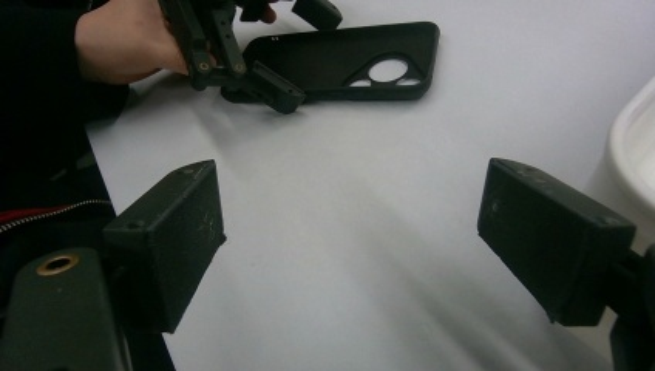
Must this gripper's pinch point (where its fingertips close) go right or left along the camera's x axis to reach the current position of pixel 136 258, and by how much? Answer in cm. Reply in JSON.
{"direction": "left", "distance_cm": 4.8}

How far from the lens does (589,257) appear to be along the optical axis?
68 mm

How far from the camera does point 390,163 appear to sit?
198 millimetres

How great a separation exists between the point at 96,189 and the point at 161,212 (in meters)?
0.268

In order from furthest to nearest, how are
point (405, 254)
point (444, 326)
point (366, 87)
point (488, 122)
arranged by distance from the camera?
point (366, 87) > point (488, 122) > point (405, 254) > point (444, 326)

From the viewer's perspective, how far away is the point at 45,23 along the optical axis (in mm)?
257

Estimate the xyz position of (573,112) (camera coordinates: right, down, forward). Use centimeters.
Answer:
(13.8, -4.1, 18.5)

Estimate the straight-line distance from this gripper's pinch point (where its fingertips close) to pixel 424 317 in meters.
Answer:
0.069

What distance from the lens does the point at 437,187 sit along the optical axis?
0.181m

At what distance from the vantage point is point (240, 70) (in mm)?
216

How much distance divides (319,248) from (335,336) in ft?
0.148

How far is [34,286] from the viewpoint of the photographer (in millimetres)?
62

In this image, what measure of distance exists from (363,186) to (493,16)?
175mm

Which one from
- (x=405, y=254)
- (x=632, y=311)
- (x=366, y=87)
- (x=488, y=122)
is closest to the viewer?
(x=632, y=311)

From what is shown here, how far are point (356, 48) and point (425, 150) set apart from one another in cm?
12.0

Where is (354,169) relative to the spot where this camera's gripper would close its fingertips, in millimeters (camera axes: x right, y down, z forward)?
(8, -19, 90)

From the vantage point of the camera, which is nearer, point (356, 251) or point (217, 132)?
point (356, 251)

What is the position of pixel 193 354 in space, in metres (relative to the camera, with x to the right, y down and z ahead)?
(-0.065, 0.083, 0.164)

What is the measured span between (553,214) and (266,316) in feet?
0.440

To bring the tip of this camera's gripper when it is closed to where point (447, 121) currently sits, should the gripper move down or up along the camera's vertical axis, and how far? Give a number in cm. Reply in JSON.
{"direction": "up", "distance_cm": 4.8}

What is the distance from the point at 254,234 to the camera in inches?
7.67

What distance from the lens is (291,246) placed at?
0.604 feet

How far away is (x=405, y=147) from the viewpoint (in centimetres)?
20.1

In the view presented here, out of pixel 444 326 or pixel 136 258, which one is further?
pixel 444 326

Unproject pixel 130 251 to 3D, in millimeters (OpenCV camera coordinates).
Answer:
(-40, 13, 69)

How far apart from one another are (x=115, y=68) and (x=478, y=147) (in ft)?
0.925
